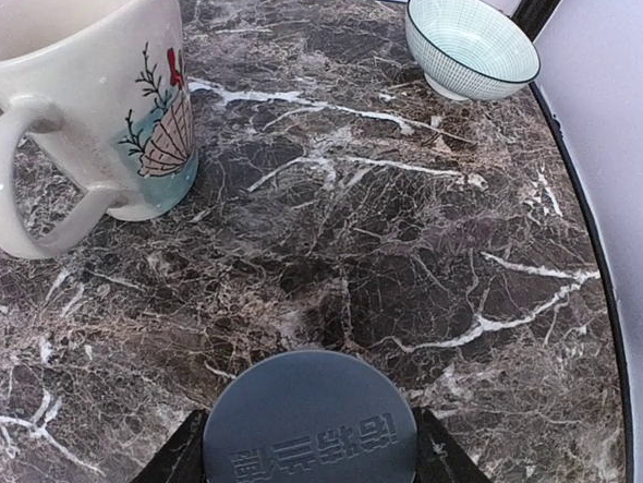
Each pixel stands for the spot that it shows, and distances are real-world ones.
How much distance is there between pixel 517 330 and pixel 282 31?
294 mm

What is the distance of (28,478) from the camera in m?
0.139

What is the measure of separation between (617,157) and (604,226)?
0.226 feet

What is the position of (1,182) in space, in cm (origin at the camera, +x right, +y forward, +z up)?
(-9.4, 8.1, 1.7)

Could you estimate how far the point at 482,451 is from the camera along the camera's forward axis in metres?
0.183

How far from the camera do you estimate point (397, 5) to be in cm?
32.4

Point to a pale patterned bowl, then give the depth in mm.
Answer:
[471,43], 271 mm

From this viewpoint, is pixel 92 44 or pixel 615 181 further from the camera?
pixel 615 181

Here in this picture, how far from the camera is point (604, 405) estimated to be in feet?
0.662

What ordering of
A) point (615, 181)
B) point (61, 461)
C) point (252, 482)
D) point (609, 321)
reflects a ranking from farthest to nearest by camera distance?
point (615, 181) → point (609, 321) → point (61, 461) → point (252, 482)

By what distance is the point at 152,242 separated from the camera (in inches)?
8.01

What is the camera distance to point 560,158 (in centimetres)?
27.8

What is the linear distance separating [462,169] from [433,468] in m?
0.224

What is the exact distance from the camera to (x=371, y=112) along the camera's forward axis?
0.856 ft

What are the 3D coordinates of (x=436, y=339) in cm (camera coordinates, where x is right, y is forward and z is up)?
(6.7, 20.6, -5.7)

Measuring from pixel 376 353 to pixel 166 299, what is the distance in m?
0.120

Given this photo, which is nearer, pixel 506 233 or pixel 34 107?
pixel 34 107

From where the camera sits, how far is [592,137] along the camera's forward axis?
30.7 cm
